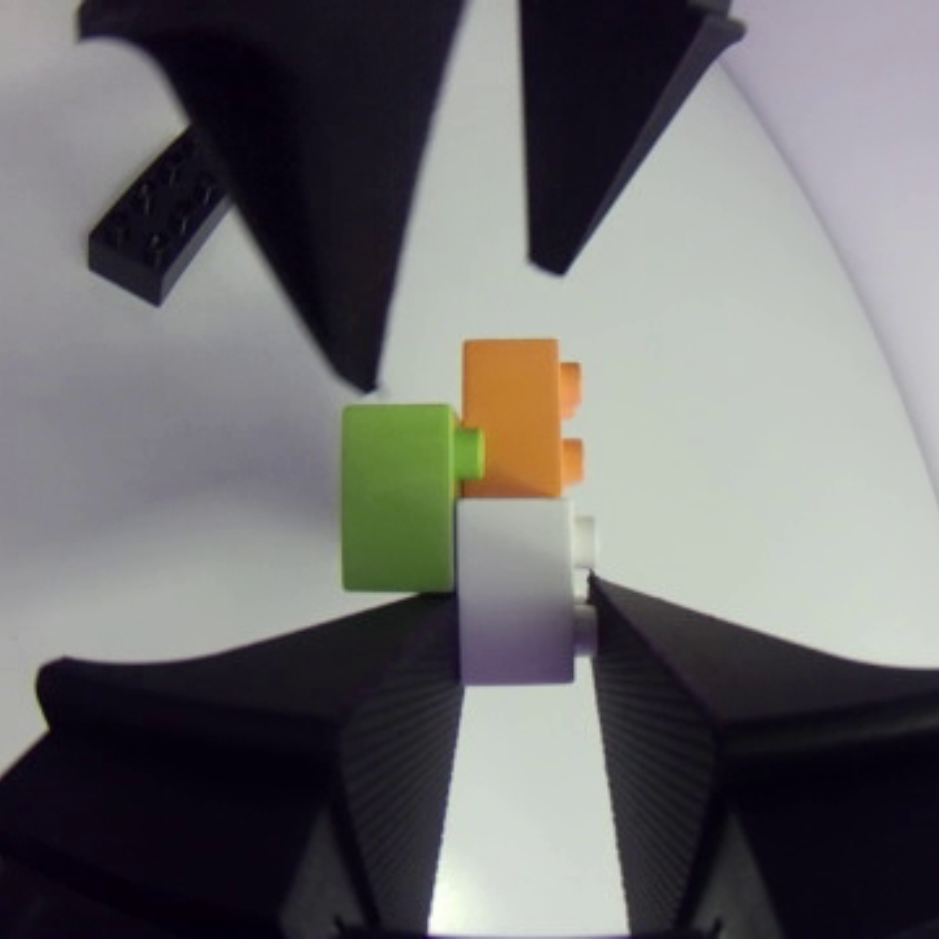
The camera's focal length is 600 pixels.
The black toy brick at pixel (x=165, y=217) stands two centimetres high.
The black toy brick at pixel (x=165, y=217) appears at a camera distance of fifteen centimetres.
